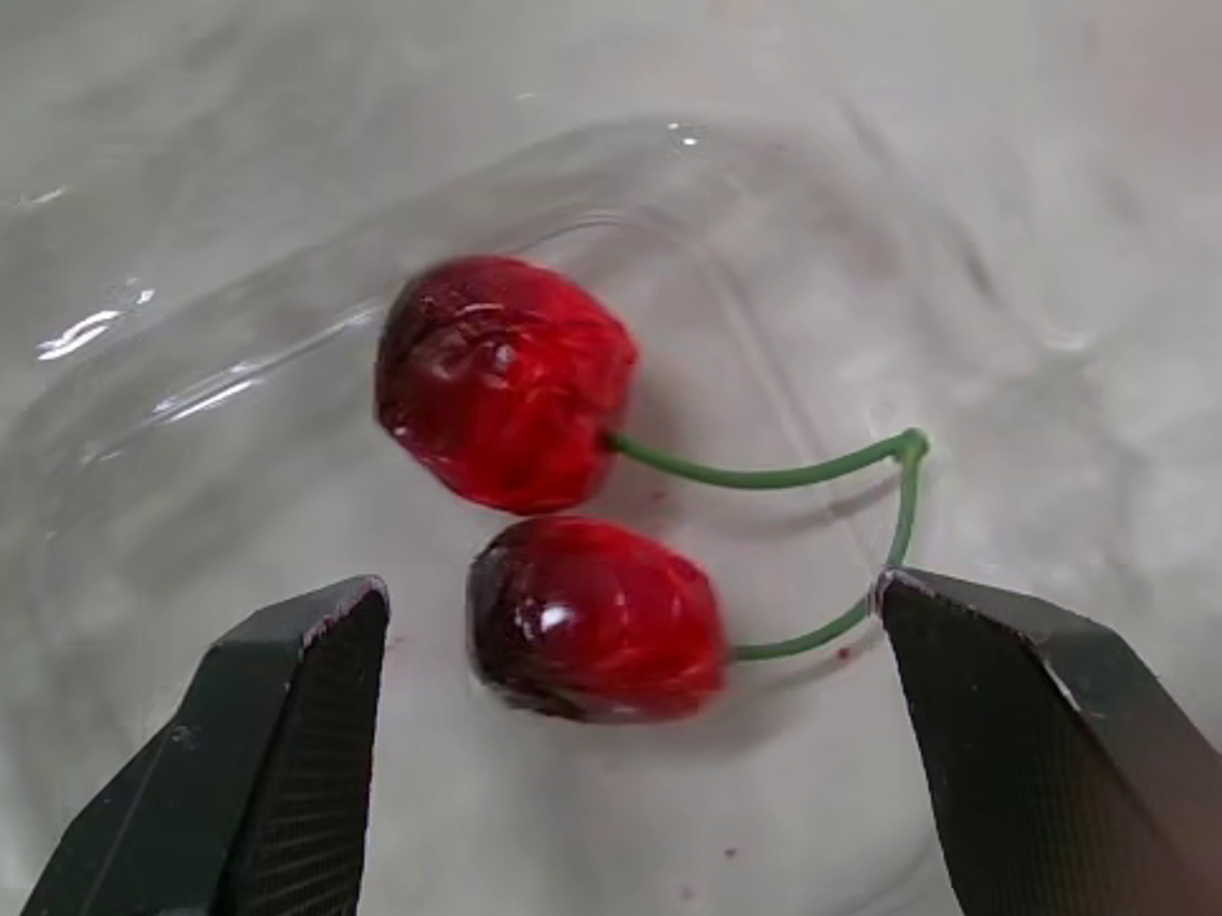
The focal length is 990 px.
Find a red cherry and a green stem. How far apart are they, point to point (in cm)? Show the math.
Red cherry: pixel (504, 370), depth ≈ 11.9 cm
Green stem: pixel (909, 446), depth ≈ 13.5 cm
Offset across the image ≈ 5.5 cm
Depth offset = 13.5 - 11.9 = 1.6 cm
Distance = √(offset across the image² + depth offset²) = √(5.5² + 1.6²) = 5.7 cm
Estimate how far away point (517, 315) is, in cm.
12.0
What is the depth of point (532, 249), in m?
0.14
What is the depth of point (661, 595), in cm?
12.2
